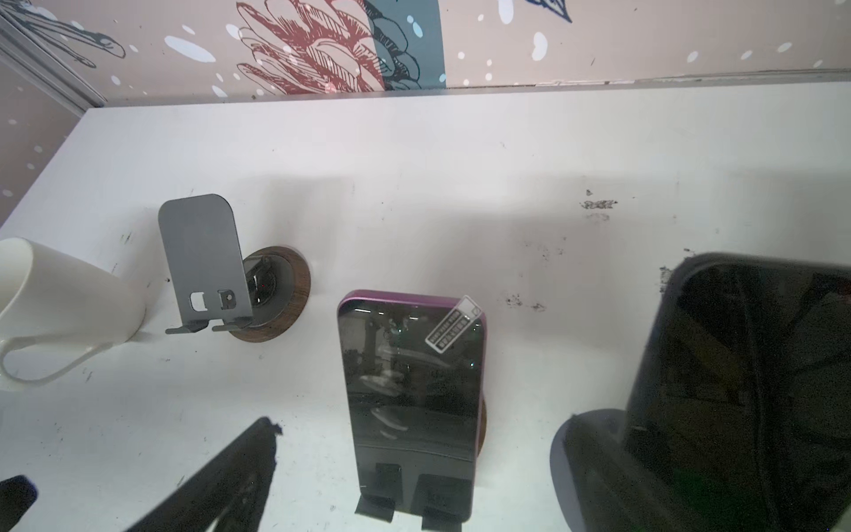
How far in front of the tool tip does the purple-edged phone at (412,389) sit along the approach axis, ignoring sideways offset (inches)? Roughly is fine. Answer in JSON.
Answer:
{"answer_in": 2}
